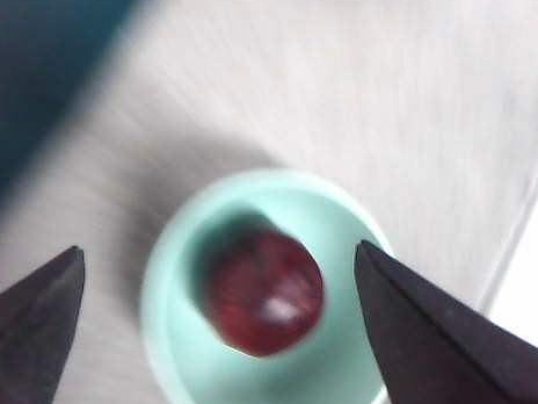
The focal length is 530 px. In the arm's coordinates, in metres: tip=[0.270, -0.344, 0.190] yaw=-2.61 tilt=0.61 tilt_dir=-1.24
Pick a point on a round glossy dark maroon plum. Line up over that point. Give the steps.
Round glossy dark maroon plum: at (263, 285)
Going straight down, the gripper lands at: (184, 260)
Gap right in the picture ≈ 0.034 m
Gap up in the picture ≈ -0.011 m
Picture right, in the arm's axes = (cos(yaw), sin(yaw)) = (cos(-2.61), sin(-2.61)) = (-0.862, -0.507)
Picture up, in the arm's axes = (-sin(yaw), cos(yaw)) = (0.507, -0.862)
Move = gap right × picture right + gap up × picture up = 0.034 × (-0.862, -0.507) + (-0.011) × (0.507, -0.862) = (-0.035, -0.008) m
New position = tip + move = (0.270, -0.344) + (-0.035, -0.008) = (0.235, -0.352) m
Distance to move = √((-0.035)² + (-0.008)²) = 0.036 m
Lined up before moving (within 0.02 m)? 0.036 ≥ 0.02, so no
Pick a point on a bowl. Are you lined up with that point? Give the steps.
Bowl: at (327, 369)
Going straight down, the gripper lands at: (184, 260)
Gap right in the picture ≈ 0.076 m
Gap up in the picture ≈ -0.055 m
Picture right, in the arm's axes = (cos(yaw), sin(yaw)) = (cos(-2.61), sin(-2.61)) = (-0.862, -0.507)
Picture up, in the arm's axes = (-sin(yaw), cos(yaw)) = (0.507, -0.862)
Move = gap right × picture right + gap up × picture up = 0.076 × (-0.862, -0.507) + (-0.055) × (0.507, -0.862) = (-0.093, 0.009) m
New position = tip + move = (0.270, -0.344) + (-0.093, 0.009) = (0.177, -0.335) m
Distance to move = √((-0.093)² + 0.009²) = 0.093 m
Lined up (within 0.02 m)? 0.093 ≥ 0.02, so no
